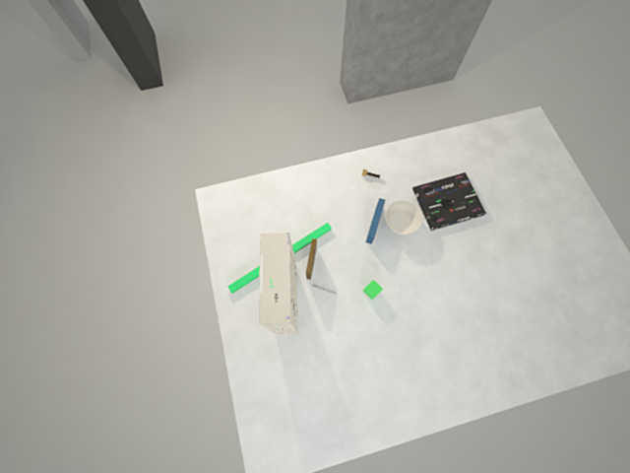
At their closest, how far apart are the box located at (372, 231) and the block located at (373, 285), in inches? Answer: ~3.8 inches
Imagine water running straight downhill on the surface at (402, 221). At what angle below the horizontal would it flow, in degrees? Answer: ~0 deg
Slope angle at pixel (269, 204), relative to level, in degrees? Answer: ~0 deg
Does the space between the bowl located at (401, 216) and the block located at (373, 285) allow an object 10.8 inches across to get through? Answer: no
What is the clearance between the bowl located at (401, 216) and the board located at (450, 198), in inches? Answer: ~1.2 inches
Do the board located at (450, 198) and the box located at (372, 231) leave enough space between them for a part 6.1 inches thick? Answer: no
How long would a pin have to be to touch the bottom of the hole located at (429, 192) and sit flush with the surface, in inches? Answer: ~0.3 inches
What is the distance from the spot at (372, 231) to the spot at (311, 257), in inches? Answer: ~6.5 inches
